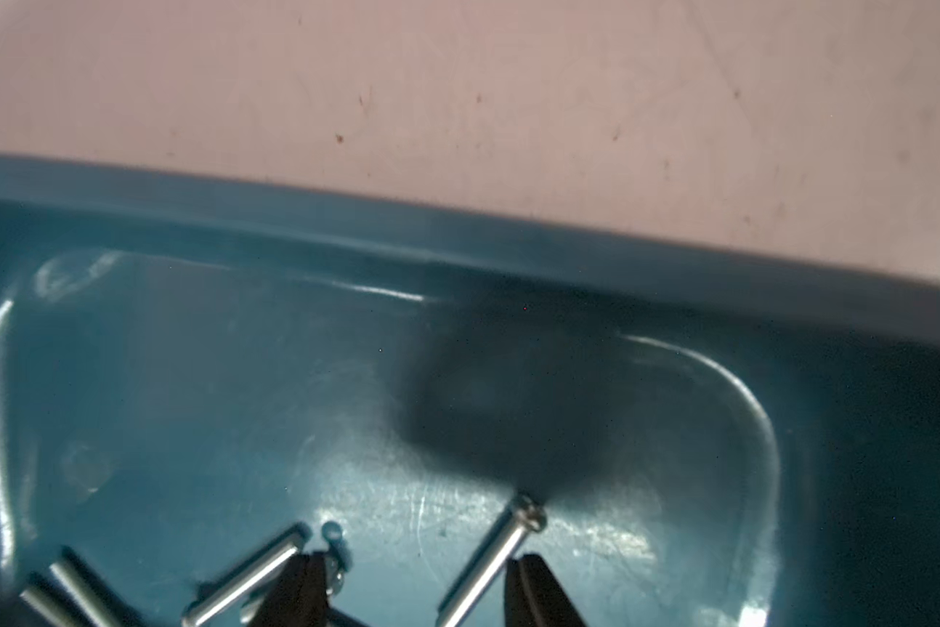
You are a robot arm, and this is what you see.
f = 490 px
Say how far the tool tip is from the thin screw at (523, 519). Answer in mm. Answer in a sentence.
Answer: The fingertips are 36 mm from the thin screw at (523, 519).
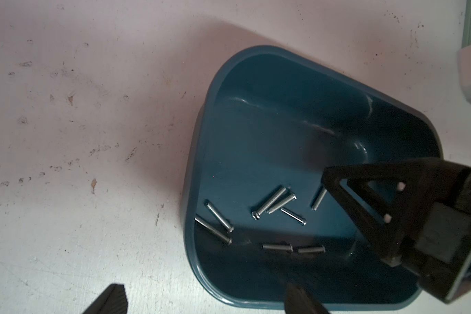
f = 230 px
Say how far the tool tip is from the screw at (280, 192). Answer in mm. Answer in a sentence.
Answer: The fingertips are 158 mm from the screw at (280, 192).
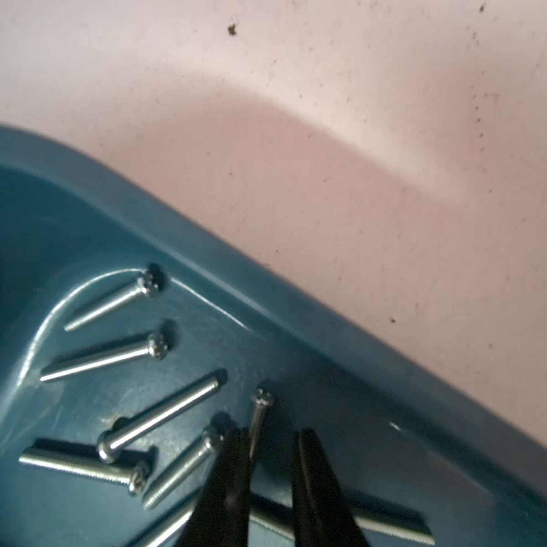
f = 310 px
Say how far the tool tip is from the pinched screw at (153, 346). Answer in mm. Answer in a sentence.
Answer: The fingertips are 51 mm from the pinched screw at (153, 346).
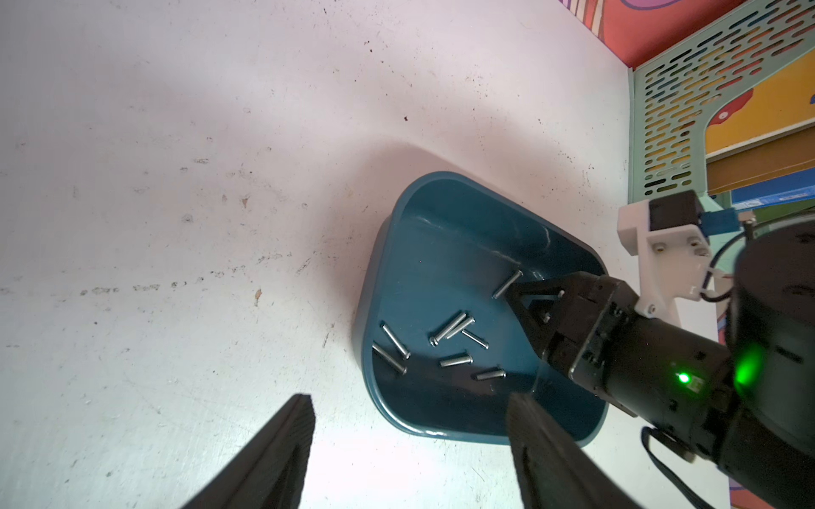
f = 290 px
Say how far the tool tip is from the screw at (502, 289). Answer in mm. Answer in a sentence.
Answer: The fingertips are 223 mm from the screw at (502, 289).
